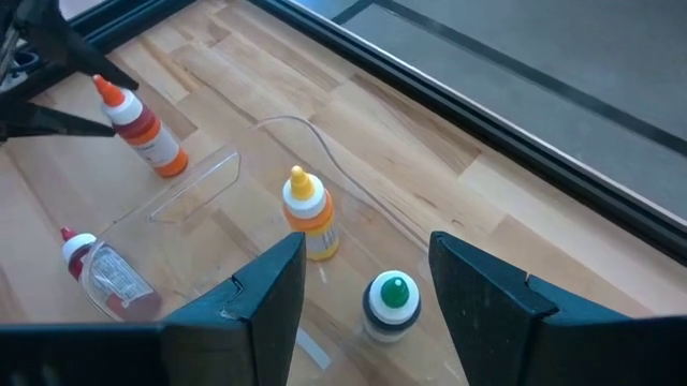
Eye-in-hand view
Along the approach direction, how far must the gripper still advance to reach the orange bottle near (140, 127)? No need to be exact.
Approx. 20 centimetres.
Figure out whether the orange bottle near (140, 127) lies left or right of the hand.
My answer: left.
